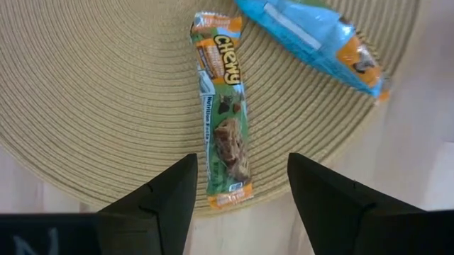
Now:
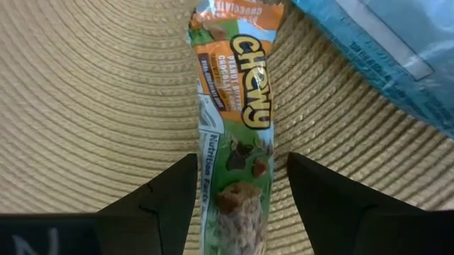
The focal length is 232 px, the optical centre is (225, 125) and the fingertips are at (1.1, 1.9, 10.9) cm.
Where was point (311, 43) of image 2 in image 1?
[261, 39]
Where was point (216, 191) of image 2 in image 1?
[213, 129]
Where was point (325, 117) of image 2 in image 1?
[277, 81]
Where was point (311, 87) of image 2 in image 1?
[265, 64]
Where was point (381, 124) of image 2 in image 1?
[311, 82]
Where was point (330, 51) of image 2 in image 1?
[273, 42]
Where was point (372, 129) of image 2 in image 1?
[306, 86]
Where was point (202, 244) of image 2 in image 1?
[208, 163]
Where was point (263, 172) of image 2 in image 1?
[239, 109]
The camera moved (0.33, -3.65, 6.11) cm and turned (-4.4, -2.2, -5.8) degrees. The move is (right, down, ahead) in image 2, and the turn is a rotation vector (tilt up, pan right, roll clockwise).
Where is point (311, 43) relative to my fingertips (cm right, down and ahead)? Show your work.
Match in image 1: (261, 39)
Lens distortion: small
Corrected for the turn = (261, 39) rotated by (4.4, 2.2, 5.8) degrees = (281, 22)
Shift in x = 281 − 311 = -30 px
Pixels from centre = 281 − 225 = 56 px
Depth = (focal length × move right − pixels from centre × move ahead) / shift = (232 × 0.33 − 56 × 6.11) / (-30) = (76.56 − 342.16) / (-30) = -265.6 / (-30) = 8.9 cm
Right of the camera = (x − centre x) × depth / focal length = (311 − 225) × 8.9 / 232 = 3.3 cm
Down from the camera = (y − centre y) × depth / focal length = (43 − 125) × 8.9 / 232 = -3.1 cm
From the fingertips = (right, down, depth) − fingertips = (3.3, -3.1, 8.9) − (1.1, 1.9, 10.9) = (2.2, -5.0, -2.0) cm
Between the fingers? no
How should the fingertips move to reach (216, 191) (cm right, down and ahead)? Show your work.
Match in image 1: (213, 129)
Lens distortion: small
Corrected for the turn = (213, 129) rotated by (4.4, 2.2, 5.8) degrees = (222, 110)
Shift in y = 110 − 191 = -81 px
Pixels from centre = 110 − 125 = -15 px
Depth = (focal length × move down − pixels from centre × move ahead) / shift = (232 × (-3.65) − (-15) × 6.11) / (-81) = (-846.8 − (-91.65)) / (-81) = -755.15 / (-81) = 9.3 cm
Right of the camera = (x − centre x) × depth / focal length = (216 − 225) × 9.3 / 232 = -0.4 cm
Down from the camera = (y − centre y) × depth / focal length = (191 − 125) × 9.3 / 232 = 2.6 cm
From the fingertips = (right, down, depth) − fingertips = (-0.4, 2.6, 9.3) − (1.1, 1.9, 10.9) = (-1.5, 0.7, -1.6) cm
Between the fingers? yes
